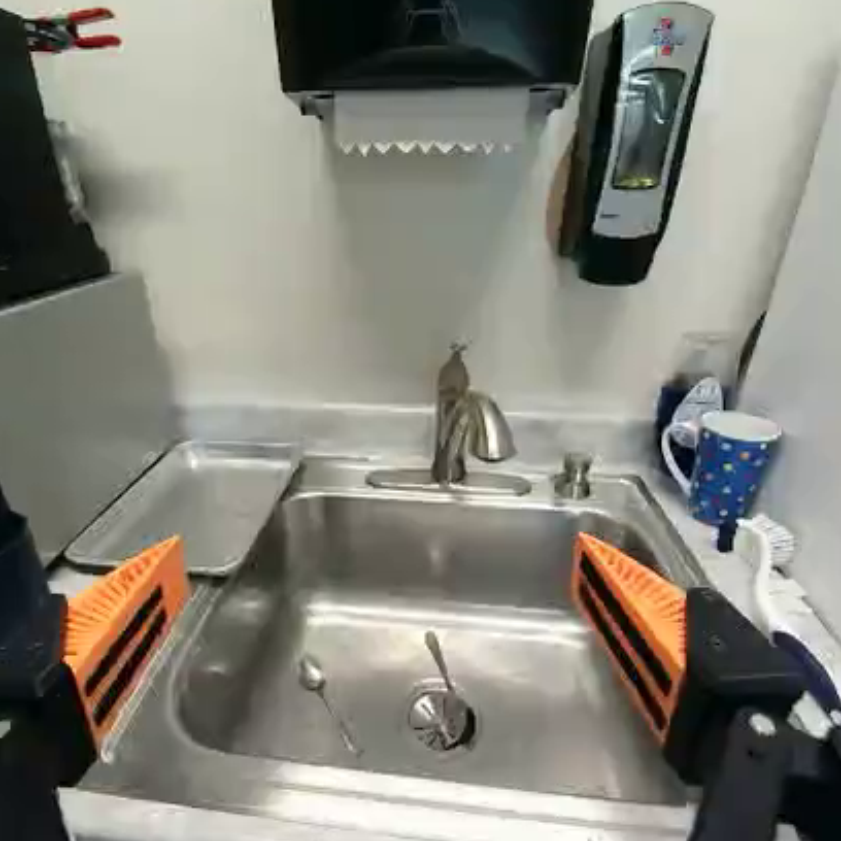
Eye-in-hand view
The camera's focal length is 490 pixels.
The span of the drain at (x=442, y=720) from edge to edge is 9.0cm.
Looking at the tray at (x=213, y=493) and the drain at (x=442, y=720), what sits nearer the lens is the drain.
